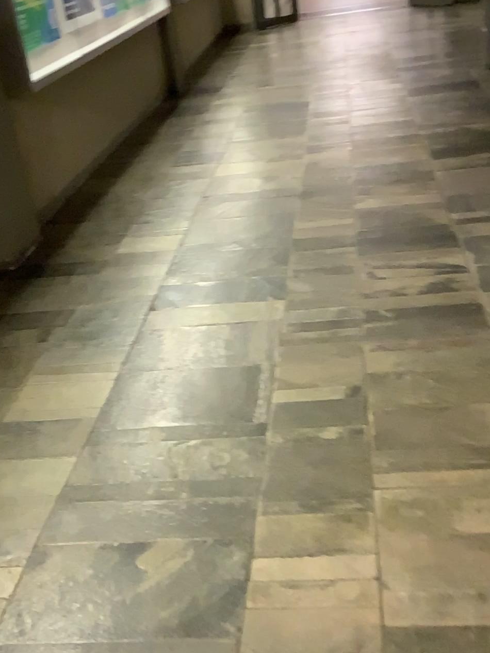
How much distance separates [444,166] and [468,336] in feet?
6.83

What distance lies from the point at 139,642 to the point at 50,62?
143 inches

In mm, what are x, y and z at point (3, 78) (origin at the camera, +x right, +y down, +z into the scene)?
(-1191, -1228, 4025)

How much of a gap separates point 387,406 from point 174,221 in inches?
87.7

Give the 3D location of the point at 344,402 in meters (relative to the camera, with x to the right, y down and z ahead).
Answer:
(0.31, 0.24, 2.58)

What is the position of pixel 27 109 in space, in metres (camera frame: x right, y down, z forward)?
(-1.19, -1.19, 4.44)

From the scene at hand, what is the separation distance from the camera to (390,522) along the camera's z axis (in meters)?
2.05

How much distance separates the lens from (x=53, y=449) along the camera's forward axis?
256 cm

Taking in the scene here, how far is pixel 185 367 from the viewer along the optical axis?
2924mm

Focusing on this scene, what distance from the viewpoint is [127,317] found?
11.1ft

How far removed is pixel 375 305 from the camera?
3.17 meters

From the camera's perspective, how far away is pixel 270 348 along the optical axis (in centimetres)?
297

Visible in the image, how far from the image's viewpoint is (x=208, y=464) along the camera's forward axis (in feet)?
7.80

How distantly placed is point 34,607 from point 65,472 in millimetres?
547

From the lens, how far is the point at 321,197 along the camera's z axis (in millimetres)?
4445

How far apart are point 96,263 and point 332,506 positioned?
2.24 metres

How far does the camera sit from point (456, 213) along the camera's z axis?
3980 millimetres

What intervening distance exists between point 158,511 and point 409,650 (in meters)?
0.79
